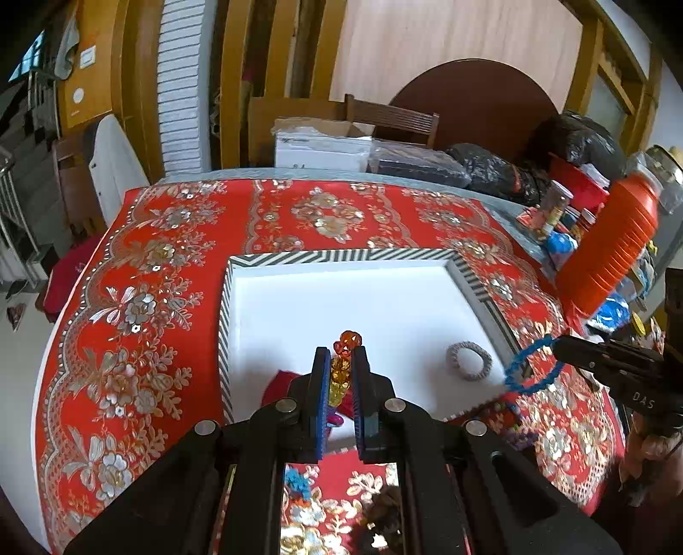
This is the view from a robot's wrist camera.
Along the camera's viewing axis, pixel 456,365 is 278 millimetres out.
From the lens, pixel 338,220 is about 447 millimetres away.
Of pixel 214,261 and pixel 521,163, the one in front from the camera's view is pixel 214,261.
